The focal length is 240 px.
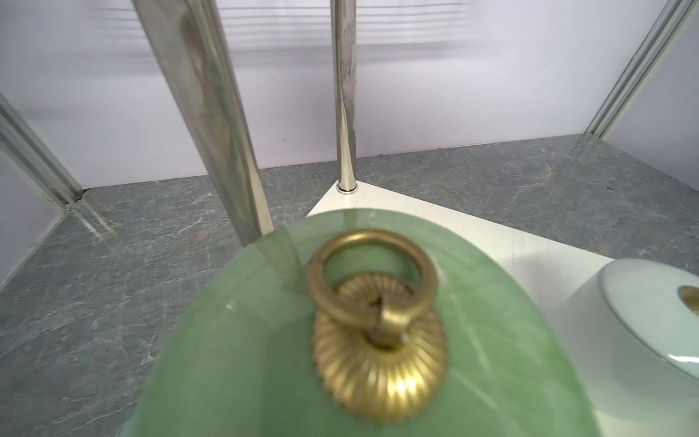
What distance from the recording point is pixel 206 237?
0.361m

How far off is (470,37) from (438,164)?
22.1 cm

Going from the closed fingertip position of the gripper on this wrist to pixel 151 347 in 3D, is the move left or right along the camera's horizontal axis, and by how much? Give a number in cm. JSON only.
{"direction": "left", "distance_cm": 21.1}

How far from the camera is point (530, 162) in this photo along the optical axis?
516 millimetres

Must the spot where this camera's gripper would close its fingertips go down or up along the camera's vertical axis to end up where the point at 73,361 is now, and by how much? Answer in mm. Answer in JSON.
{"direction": "down", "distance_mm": 87}

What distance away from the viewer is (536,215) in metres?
0.403

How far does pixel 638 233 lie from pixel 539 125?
1.064ft

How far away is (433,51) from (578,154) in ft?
1.291

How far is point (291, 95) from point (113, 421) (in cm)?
45.0

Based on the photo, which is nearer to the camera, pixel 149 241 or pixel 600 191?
pixel 149 241

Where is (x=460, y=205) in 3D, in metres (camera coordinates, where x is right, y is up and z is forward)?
(0.183, 0.016, 0.418)

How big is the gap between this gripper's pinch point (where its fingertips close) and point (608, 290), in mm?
144

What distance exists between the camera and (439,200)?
427 millimetres

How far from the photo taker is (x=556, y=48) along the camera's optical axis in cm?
50.2

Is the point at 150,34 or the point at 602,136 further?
the point at 602,136

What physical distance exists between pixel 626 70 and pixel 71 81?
42.38 inches

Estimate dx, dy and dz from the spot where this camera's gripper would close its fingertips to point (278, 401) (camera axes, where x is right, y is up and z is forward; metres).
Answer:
(-0.015, 0.016, -0.047)

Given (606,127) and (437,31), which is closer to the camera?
(437,31)

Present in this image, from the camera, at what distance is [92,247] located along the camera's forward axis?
1.140 feet

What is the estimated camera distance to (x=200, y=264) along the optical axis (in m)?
0.329

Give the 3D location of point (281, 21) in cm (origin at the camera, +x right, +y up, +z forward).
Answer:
(-11.1, 28.4, 38.2)

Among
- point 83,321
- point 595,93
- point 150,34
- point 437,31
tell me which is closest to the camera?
point 150,34

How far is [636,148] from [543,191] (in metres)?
0.364

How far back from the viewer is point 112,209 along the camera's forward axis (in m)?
0.402

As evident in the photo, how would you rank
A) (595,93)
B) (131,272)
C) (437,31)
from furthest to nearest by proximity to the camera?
1. (595,93)
2. (437,31)
3. (131,272)

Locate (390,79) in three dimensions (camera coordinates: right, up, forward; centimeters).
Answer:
(7.2, 24.3, 46.7)

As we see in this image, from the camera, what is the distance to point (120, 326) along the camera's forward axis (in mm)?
272
